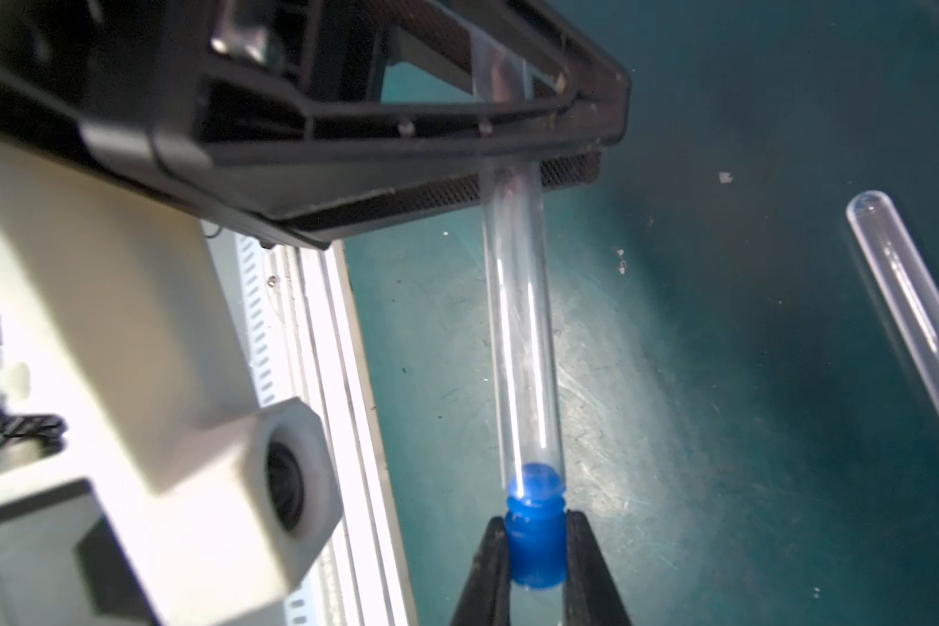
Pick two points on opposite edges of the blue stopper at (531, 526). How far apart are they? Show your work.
Real size ≈ 1.3 cm
Edge pixels: (505, 527), (565, 525)
Size in pixels = √((565 - 505)² + (527 - 525)²) = 60 px
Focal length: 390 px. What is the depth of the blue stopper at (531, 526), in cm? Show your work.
Distance = focal length × real size / size in pixels = 390 × 1.3 / 60 = 8.4 cm
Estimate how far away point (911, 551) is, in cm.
14.6
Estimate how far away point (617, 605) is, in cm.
6.2
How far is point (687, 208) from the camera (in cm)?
19.3
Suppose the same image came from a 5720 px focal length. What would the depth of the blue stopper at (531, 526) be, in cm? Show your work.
Distance = focal length × real size / size in pixels = 5720 × 1.3 / 60 = 123.9 cm
